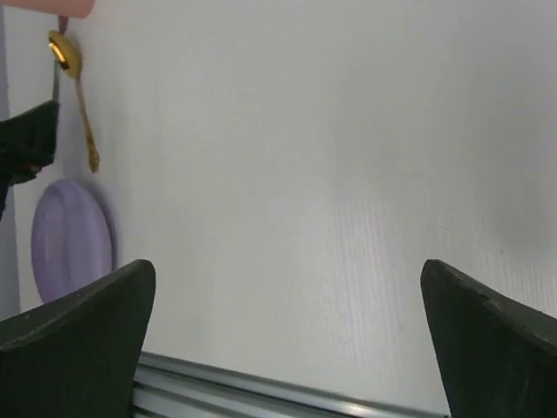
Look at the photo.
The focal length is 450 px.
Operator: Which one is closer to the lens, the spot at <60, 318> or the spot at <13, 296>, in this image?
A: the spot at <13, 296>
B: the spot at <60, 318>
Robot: B
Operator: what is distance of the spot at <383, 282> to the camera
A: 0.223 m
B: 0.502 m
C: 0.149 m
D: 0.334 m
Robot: D
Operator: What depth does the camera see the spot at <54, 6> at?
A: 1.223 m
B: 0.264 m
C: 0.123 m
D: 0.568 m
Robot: D
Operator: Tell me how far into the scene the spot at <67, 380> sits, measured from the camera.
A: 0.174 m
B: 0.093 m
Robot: B
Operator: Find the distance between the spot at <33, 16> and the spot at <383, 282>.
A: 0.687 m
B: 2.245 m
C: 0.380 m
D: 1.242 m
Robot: A
